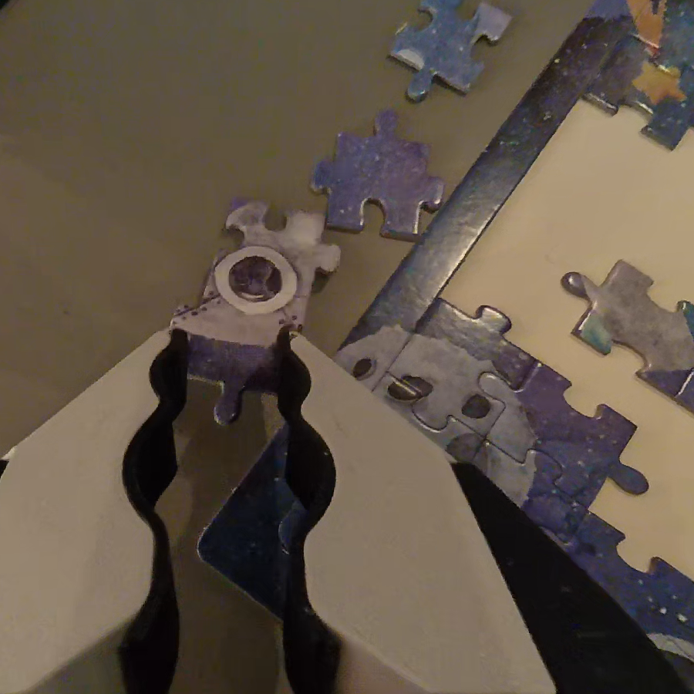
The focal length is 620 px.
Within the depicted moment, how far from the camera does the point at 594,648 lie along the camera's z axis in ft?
0.235

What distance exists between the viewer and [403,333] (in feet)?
0.586

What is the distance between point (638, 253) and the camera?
0.656 feet

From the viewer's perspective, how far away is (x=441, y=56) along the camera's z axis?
208 mm

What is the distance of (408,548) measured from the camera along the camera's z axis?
0.267 ft
